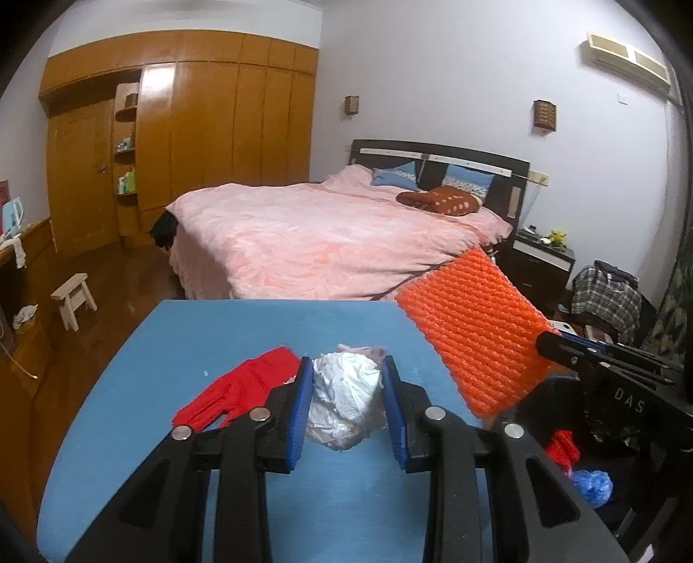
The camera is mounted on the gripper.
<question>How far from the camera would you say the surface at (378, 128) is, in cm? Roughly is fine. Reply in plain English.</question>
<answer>The surface at (378, 128) has a depth from the camera of 245 cm.</answer>
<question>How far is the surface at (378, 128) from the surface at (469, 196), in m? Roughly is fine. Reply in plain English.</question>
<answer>The surface at (469, 196) lies at a distance from the surface at (378, 128) of about 1.45 m.</answer>
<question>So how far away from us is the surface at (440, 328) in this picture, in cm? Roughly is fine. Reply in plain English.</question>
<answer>Measured from the camera, the surface at (440, 328) is 22 cm away.</answer>
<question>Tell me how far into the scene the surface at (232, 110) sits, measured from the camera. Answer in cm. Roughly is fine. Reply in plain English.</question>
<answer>Measured from the camera, the surface at (232, 110) is 230 cm away.</answer>
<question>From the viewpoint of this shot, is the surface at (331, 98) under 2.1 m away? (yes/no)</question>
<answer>No.</answer>
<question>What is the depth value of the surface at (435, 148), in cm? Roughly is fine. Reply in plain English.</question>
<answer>Measured from the camera, the surface at (435, 148) is 207 cm away.</answer>
